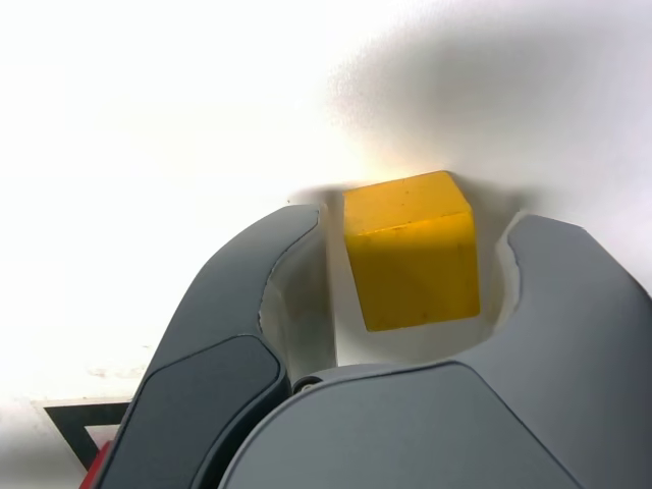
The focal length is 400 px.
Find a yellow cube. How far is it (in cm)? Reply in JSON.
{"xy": [409, 226], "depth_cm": 11.9}
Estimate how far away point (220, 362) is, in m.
0.073
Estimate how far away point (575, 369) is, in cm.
6.1
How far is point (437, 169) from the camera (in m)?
0.153
